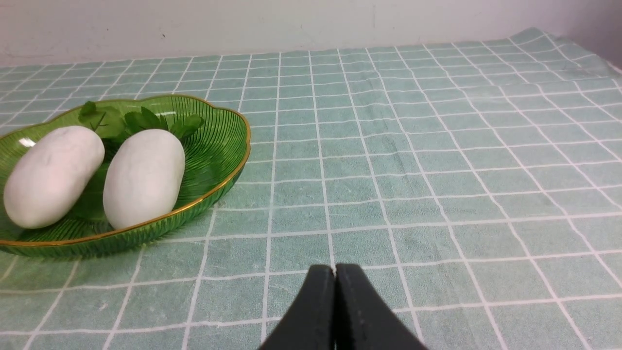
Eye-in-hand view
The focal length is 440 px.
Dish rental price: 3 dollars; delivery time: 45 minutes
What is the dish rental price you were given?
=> 3 dollars
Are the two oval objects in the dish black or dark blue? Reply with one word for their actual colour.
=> White
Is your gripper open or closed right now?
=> My gripper looks closed, with its dark fingers together.
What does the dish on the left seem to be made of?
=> Glass or clear plastic
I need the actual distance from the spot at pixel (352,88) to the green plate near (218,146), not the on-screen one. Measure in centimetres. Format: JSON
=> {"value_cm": 22.2}
